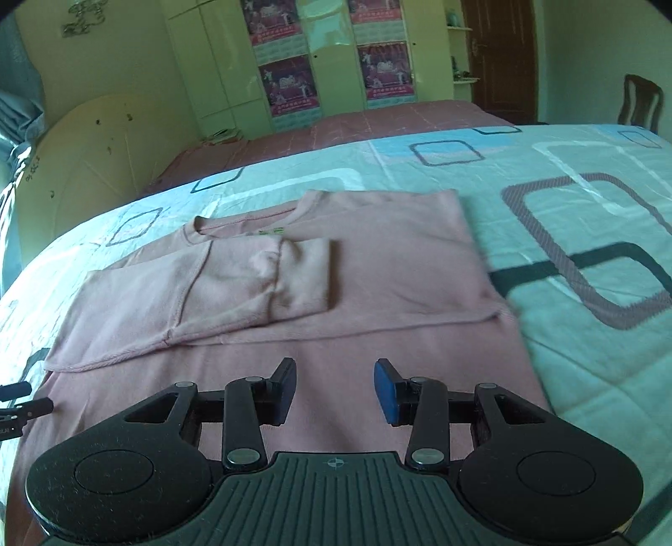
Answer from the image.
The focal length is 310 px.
Q1. What's the camera's distance to the bed sheet near (588, 235)? Measure in centimetres. Tell me briefly.
A1. Its depth is about 26.4 centimeters.

Q2. Which has the lower depth value, the pink sweater near (395, 269) or the spot at (432, 58)? Tell me briefly.
A2. The pink sweater near (395, 269).

Q3. How far from the camera would you say the spot at (461, 59) is? Measure in centimetres. Tell me briefly.
A3. I'd say 212.2 centimeters.

Q4. Checking: how far is the spot at (384, 443) from my camera right now? Measure in centimetres. Tell me briefly.
A4. I'd say 16.4 centimeters.

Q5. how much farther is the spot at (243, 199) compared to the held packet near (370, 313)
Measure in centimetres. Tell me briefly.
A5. No held packet in view, so I can't say.

